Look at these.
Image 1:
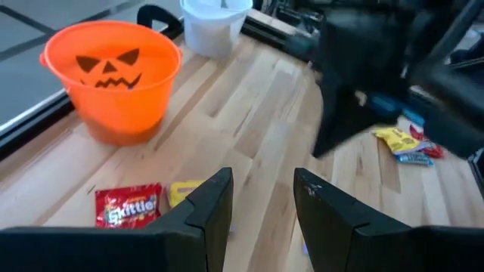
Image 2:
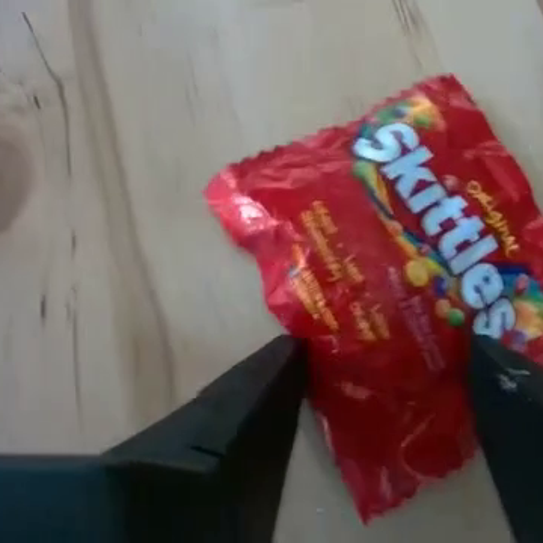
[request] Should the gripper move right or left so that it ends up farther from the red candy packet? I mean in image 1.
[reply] Right.
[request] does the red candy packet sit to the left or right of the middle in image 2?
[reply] Right.
